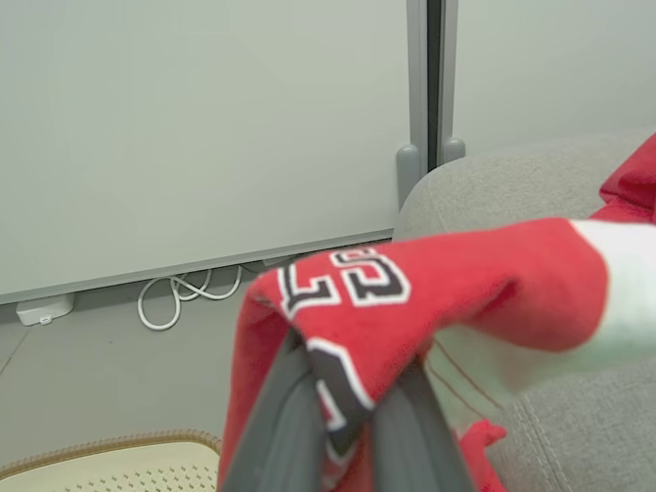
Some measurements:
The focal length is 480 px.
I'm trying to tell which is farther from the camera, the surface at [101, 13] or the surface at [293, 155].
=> the surface at [293, 155]
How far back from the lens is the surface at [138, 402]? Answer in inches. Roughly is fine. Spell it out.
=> twenty-nine inches
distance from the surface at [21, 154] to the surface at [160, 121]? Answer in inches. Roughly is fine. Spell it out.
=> nine inches
